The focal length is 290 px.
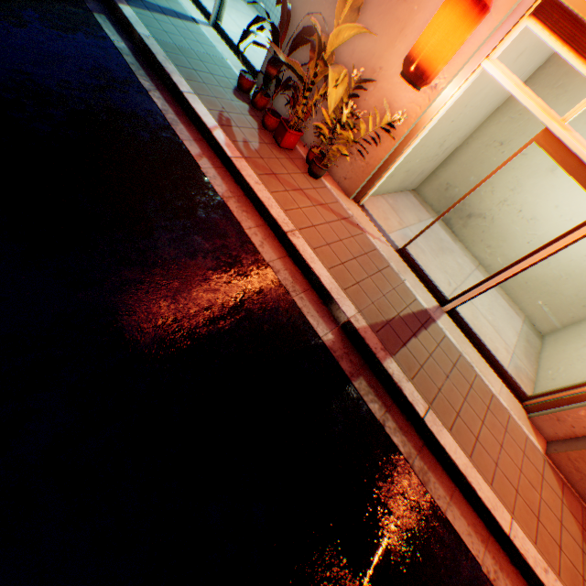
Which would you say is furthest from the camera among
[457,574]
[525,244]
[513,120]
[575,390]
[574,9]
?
[525,244]

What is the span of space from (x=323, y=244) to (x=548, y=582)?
14.4ft

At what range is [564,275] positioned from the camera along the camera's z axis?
5.98 m

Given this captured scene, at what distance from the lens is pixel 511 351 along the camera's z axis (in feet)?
17.5

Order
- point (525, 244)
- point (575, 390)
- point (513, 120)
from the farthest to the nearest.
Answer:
point (525, 244)
point (513, 120)
point (575, 390)

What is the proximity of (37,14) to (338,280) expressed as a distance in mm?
5455

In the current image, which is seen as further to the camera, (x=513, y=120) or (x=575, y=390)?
(x=513, y=120)

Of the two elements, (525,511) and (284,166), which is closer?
(525,511)

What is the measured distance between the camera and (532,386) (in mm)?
5027

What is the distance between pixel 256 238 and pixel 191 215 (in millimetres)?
829

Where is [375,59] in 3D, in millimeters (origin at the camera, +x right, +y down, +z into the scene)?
(1217, -3437, 4305)

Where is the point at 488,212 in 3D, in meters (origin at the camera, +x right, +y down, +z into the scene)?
(4.34, -1.78, 6.51)

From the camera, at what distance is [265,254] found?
147 inches

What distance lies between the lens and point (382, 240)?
5.10 meters

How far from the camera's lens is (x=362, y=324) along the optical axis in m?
3.64

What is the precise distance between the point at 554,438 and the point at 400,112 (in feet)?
17.0

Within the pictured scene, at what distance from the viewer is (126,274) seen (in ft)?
8.82

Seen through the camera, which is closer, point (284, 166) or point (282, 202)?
point (282, 202)

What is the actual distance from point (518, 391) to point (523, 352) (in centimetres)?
143

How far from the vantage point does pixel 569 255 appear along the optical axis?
230 inches

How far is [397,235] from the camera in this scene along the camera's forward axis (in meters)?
5.51

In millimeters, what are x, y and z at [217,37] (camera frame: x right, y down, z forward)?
(-1591, -5371, 6172)

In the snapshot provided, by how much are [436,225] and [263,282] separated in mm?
5200
